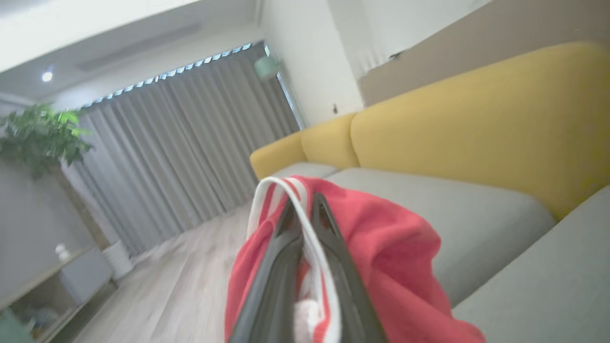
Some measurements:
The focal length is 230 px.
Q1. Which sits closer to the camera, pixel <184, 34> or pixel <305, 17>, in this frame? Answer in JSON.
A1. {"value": "pixel <305, 17>"}

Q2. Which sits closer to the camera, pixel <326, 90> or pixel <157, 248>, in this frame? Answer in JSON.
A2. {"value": "pixel <326, 90>"}

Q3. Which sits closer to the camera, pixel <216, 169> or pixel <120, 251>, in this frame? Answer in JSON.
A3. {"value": "pixel <120, 251>"}

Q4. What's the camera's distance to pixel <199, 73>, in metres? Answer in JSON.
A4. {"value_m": 3.13}

